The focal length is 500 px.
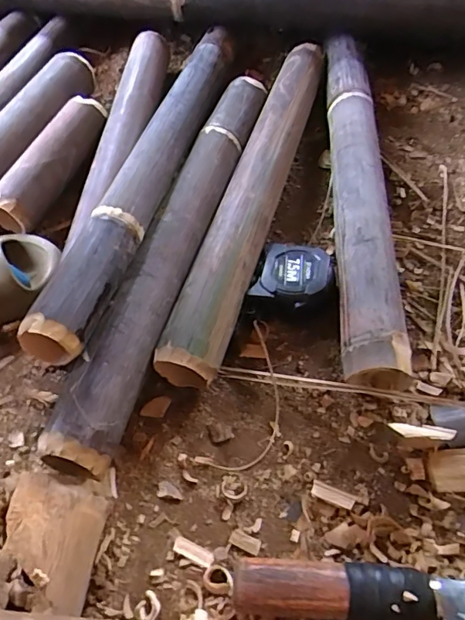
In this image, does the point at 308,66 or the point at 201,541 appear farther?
the point at 308,66

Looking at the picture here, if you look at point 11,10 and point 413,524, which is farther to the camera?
point 11,10

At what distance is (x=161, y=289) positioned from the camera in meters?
0.475

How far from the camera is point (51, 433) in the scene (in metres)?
0.389

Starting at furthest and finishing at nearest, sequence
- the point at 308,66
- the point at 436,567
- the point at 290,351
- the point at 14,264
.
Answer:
the point at 308,66, the point at 14,264, the point at 290,351, the point at 436,567

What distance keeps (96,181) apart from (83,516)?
0.355m

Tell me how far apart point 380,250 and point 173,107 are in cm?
31.4

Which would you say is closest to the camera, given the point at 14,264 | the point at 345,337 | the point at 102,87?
the point at 345,337

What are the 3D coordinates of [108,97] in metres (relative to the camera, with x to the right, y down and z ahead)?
(-0.190, -0.326, 0.762)

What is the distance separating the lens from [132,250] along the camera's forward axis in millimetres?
481

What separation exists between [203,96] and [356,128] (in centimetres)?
19.9

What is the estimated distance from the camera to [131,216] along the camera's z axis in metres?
0.482

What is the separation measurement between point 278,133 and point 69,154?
10.48 inches

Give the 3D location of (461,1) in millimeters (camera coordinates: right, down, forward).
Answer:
(307, -413, 665)

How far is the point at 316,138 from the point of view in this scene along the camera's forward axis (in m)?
0.688

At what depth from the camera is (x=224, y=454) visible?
436 millimetres

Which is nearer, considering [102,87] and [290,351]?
[290,351]

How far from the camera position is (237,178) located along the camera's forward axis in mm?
559

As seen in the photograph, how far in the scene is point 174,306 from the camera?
47.6 cm

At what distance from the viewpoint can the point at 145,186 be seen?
0.524 meters

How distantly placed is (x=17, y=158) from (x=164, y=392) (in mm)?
345

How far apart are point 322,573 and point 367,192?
373mm

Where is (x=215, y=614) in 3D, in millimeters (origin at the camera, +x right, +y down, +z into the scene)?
(-12, 216, 352)
